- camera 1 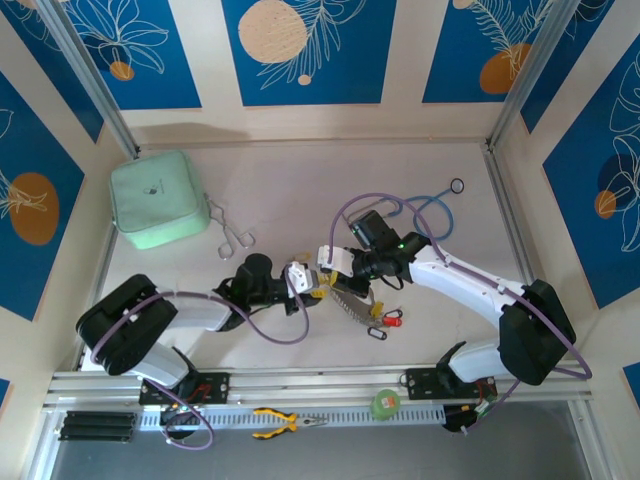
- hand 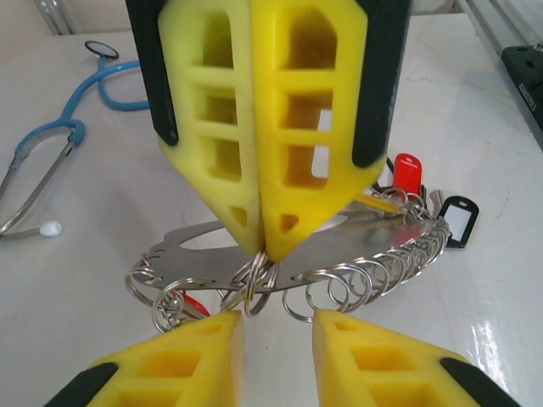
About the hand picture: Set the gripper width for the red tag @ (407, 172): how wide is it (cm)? 2.1
